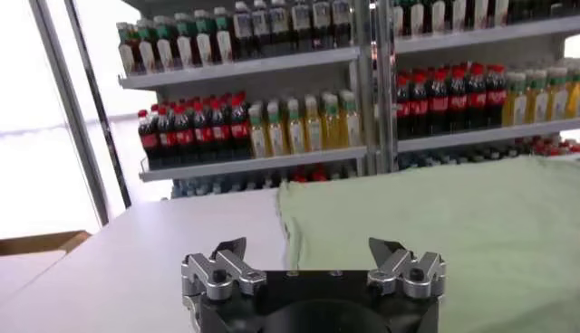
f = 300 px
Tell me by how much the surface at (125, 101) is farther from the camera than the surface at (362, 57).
68 cm
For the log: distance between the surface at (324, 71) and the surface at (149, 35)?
75 cm
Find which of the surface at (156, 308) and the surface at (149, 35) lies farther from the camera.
the surface at (149, 35)
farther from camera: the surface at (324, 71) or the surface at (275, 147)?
the surface at (324, 71)
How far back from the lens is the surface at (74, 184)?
196 cm
